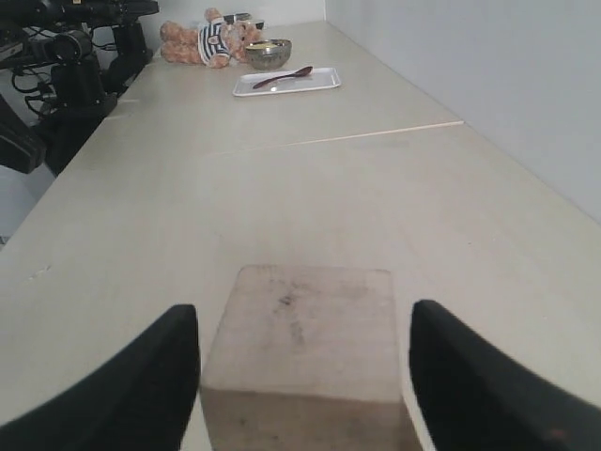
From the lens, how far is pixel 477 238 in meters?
0.534

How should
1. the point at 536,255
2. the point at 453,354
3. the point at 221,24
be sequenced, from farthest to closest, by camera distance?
1. the point at 221,24
2. the point at 536,255
3. the point at 453,354

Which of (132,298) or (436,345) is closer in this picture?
(436,345)

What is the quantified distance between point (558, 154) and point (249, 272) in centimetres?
60.2

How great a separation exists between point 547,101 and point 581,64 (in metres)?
0.073

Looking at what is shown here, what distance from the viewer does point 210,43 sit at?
1.503 meters

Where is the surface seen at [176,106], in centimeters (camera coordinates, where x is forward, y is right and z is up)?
(109.9, -29.1, 24.0)

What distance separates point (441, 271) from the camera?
0.488m

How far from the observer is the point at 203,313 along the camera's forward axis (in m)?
0.458

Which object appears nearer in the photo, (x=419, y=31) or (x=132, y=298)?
(x=132, y=298)

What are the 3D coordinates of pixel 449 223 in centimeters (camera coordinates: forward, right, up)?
(56.5, 18.3, -1.8)

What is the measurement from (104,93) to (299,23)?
3.814 feet

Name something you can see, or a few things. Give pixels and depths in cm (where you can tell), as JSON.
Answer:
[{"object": "teddy bear", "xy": [202, 43], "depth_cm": 151.2}, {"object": "wall", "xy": [470, 76], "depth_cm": 79.5}, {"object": "white tray", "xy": [319, 82], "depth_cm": 117.4}, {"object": "tiny cube", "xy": [300, 357]}, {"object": "metal bowl", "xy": [268, 53], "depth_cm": 136.9}]

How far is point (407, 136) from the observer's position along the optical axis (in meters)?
0.815

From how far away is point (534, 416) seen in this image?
0.068 m

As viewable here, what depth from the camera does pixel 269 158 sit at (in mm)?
782

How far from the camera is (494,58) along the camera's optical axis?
28.24 inches

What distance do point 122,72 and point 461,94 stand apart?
1097 millimetres
